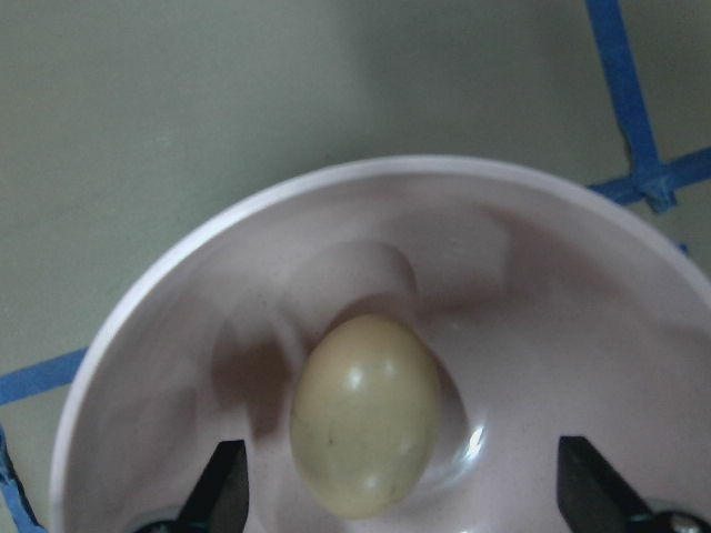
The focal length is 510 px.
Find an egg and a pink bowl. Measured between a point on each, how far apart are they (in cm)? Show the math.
Egg: at (364, 413), depth ≈ 13.9 cm
Pink bowl: at (533, 278), depth ≈ 16.2 cm
Offset in the image plane ≈ 6.5 cm
Depth offset = 16.2 − 13.9 = 2.3 cm
Distance = √(offset in the image plane² + depth offset²) = √(6.5² + 2.3²) = 6.9 cm
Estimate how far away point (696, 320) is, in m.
0.164
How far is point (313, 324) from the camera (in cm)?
16.5
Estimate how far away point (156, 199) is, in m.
0.166
